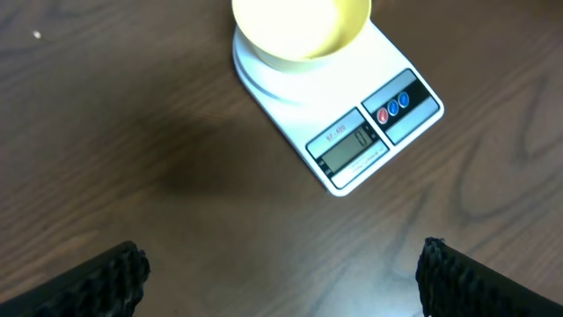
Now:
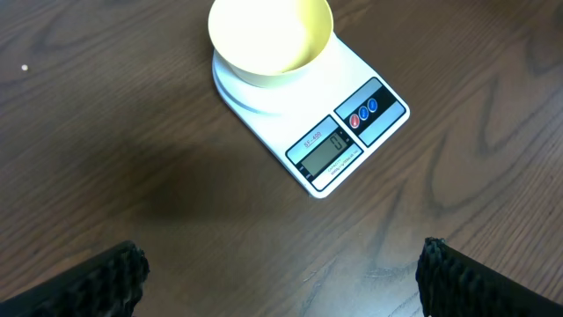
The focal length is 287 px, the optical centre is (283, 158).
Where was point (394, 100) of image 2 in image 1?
[428, 96]
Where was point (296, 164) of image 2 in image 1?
[316, 158]
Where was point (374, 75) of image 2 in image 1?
[408, 66]
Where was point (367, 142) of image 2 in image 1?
[394, 139]
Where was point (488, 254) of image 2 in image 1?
[515, 269]
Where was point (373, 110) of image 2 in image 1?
[404, 105]
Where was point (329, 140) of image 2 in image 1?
[353, 135]
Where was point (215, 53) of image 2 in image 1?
[237, 31]
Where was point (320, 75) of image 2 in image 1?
[350, 62]
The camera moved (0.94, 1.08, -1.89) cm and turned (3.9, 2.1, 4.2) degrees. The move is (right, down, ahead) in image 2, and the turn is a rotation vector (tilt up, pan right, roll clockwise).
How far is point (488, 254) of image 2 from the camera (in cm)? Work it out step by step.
Match in image 1: (515, 269)
Lens distortion: small
Without the rotation = (515, 269) rotated by (-3.9, -2.1, -4.2) degrees = (512, 271)
Shift in x = 512 − 488 = 24 px
Pixels from centre = 512 − 283 = 229 px
Depth = (focal length × move right − pixels from centre × move ahead) / shift = (287 × 0.94 − 229 × (-1.89)) / 24 = (269.78 − (-432.81)) / 24 = 702.59 / 24 = 29.3 cm
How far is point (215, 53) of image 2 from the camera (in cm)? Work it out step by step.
Match in image 1: (237, 31)
Lens distortion: small
Without the rotation = (237, 31) rotated by (-3.9, -2.1, -4.2) degrees = (219, 57)
Shift in x = 219 − 215 = 4 px, too small to triangulate
Estimated depth ≈ 31.5 cm
